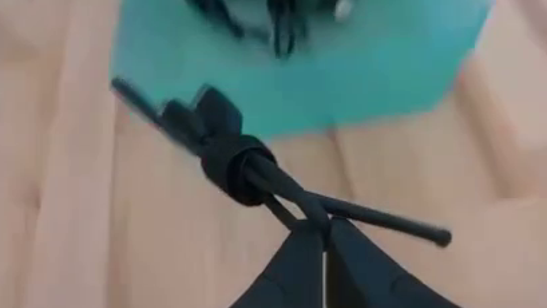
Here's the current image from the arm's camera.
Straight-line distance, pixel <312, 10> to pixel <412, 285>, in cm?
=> 26.7 cm.
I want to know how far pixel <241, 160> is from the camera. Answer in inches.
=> 4.8 in.
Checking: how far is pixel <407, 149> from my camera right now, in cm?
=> 24.0 cm.
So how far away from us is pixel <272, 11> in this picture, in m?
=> 0.299 m.
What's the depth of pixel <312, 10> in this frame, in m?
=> 0.307 m.
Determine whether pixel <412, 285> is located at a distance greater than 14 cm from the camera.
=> No.
